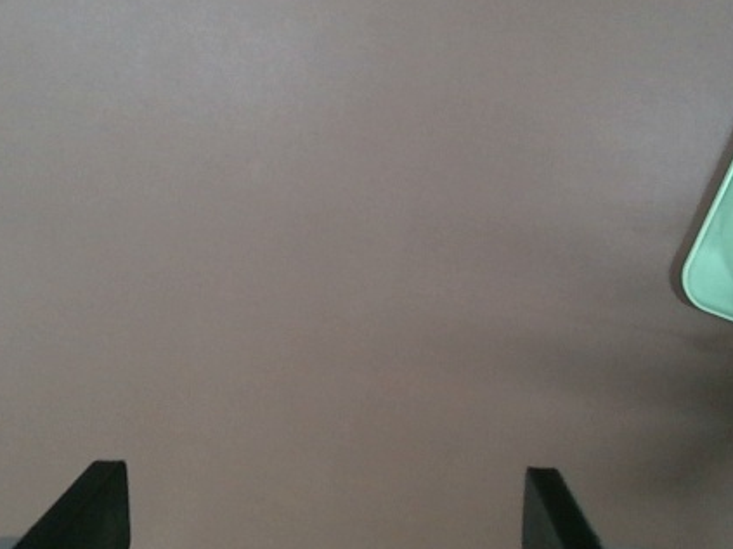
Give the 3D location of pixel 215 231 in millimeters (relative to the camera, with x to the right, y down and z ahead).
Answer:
(-139, -41, 621)

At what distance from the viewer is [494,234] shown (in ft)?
2.016

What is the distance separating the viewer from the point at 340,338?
638mm

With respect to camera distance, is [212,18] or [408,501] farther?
[408,501]

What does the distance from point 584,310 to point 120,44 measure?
0.487 metres

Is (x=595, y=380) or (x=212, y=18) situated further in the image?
(x=595, y=380)

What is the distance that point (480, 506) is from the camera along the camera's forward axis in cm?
66.9

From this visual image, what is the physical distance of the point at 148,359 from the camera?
64.8 centimetres

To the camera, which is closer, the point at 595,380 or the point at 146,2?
the point at 146,2

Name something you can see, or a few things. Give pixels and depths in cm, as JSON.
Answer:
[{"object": "tray", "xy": [726, 245], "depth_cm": 60.6}]

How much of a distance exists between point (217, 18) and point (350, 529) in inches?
19.78

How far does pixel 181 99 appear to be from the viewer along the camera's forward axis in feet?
1.962

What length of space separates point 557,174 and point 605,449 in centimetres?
27.2

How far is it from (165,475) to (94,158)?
31.5 cm

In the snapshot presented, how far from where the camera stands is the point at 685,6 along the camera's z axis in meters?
0.570

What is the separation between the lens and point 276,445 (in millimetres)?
662

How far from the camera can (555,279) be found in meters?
0.621

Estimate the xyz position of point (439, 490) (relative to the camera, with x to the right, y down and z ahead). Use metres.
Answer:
(0.072, 0.213, 0.667)
